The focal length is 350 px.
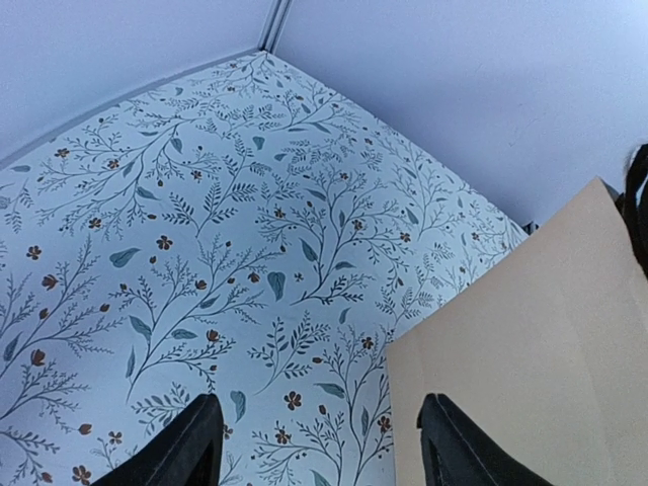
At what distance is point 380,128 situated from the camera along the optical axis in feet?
2.098

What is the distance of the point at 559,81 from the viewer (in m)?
0.492

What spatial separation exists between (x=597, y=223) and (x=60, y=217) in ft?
1.517

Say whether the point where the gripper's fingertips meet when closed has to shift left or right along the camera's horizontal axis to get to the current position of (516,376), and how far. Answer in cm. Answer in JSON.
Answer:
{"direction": "right", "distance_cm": 12.8}

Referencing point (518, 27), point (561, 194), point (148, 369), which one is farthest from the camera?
point (561, 194)

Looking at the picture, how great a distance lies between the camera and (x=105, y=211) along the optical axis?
0.322 metres

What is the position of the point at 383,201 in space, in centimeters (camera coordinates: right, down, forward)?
(9.1, -5.3, 50.1)

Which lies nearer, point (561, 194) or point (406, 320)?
point (406, 320)

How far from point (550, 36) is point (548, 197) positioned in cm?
33.8

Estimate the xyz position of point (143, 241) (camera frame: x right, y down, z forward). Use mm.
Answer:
(-181, 3, 321)

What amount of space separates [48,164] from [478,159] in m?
0.748

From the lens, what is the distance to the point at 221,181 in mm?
407

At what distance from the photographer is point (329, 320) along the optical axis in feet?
1.154

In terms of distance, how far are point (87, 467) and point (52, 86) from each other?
0.423m

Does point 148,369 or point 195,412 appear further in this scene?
point 148,369

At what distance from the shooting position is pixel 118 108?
0.414 m

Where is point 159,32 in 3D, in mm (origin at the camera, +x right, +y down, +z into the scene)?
(-248, -315, 426)

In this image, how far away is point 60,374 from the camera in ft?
0.711

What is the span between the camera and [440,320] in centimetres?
28.4

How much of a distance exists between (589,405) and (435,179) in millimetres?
514

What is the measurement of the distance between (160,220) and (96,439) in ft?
0.751

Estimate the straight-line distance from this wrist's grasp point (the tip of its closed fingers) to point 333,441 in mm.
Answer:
226

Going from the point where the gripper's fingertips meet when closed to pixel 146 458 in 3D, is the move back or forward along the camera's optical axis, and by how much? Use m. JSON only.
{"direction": "back", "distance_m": 0.036}

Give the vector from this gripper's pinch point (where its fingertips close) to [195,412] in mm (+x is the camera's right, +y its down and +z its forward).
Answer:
(-33, -6, -15)

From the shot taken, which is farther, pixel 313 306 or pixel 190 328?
pixel 313 306

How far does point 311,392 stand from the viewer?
29.9 cm

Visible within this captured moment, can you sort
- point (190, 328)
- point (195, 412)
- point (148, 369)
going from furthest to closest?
point (190, 328)
point (148, 369)
point (195, 412)
